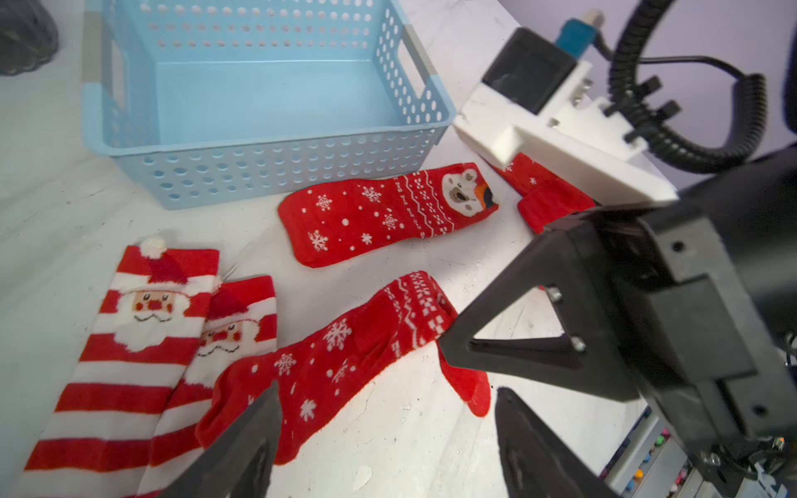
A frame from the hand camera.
Q: depth from camera for the snowflake sock at 347,218
Report lengths in metres. Answer in JSON.
A: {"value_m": 0.293}
Q: How much further along its pointing direction must the tool tip go to reach the level of the blue basket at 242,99 (metres)? Answer in JSON.
A: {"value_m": 0.302}
Q: What's the camera depth reading for the matching sock at 546,208 (metres)? Answer in JSON.
A: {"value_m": 0.360}
Q: From the jaws, how far left or right is the matching sock at 546,208 (metres)? Answer in JSON. Positive means right.
A: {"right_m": 0.198}
Q: wrist camera: gripper needs up or down to point at the blue basket? Answer in JSON.
A: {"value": "up"}
Q: Compared with the jaws, is the snowflake sock at 347,218 on the left or the right? Answer in JSON.
A: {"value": "left"}
Q: how far is the blue basket off the gripper centerline, left or right (metres)? Answer in JSON. Use signs: + is right.
A: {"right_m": -0.176}
